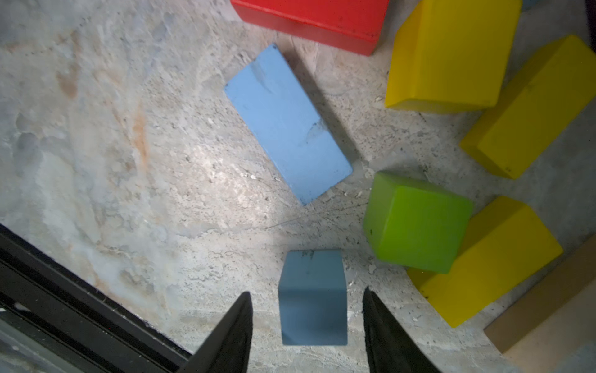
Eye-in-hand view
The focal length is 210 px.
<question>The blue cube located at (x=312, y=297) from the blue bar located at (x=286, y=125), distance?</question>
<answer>about 2.8 inches</answer>
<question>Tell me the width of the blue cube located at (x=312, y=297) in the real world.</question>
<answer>about 1.2 inches</answer>
